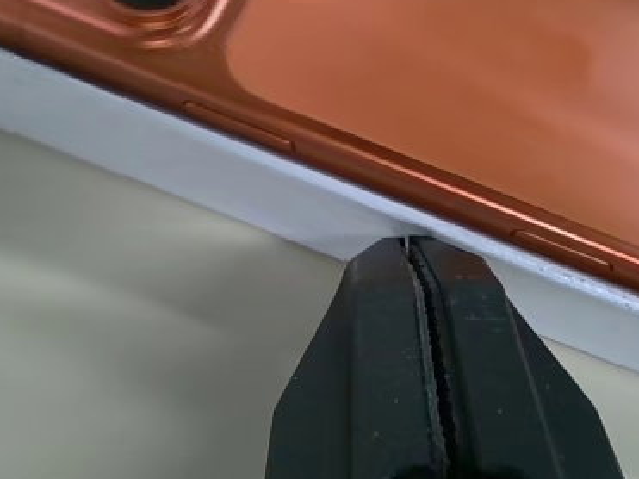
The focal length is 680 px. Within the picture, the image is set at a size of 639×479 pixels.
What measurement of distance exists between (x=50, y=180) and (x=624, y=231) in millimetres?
90

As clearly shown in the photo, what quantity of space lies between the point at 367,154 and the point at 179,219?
1.46 inches

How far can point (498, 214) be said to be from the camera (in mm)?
96

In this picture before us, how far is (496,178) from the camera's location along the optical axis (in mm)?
98

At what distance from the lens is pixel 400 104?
100 millimetres

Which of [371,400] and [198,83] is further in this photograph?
[198,83]

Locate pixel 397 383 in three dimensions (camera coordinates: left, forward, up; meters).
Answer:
(-0.007, 0.063, -0.013)

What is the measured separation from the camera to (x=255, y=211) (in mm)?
111

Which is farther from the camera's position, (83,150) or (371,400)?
(83,150)

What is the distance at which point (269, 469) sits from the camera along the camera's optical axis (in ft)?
0.202

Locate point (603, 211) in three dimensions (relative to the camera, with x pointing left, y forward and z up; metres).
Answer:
(-0.042, 0.099, 0.004)

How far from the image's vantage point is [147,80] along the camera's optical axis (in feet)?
0.309

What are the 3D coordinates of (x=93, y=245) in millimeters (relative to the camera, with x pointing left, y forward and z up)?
(36, 111, -1)

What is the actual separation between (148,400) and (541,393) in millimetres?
61

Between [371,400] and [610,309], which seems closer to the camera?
[371,400]

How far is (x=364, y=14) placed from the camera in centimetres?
10.7

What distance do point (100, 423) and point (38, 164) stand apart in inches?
1.71

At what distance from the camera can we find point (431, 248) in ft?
0.301

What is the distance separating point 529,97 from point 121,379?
0.251ft

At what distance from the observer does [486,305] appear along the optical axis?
71 mm

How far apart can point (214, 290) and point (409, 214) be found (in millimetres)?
35
